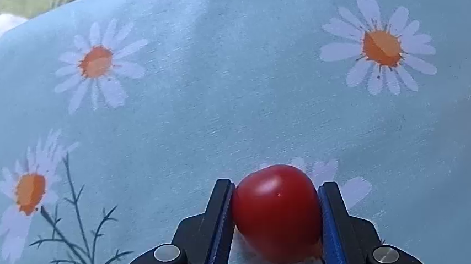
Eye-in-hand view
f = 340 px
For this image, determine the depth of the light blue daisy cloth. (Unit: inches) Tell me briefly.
Approximately 6.4 inches.
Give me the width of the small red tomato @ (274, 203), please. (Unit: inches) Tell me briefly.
It's about 1.1 inches across.
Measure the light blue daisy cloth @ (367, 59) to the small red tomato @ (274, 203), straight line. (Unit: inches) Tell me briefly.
About 3.7 inches apart.
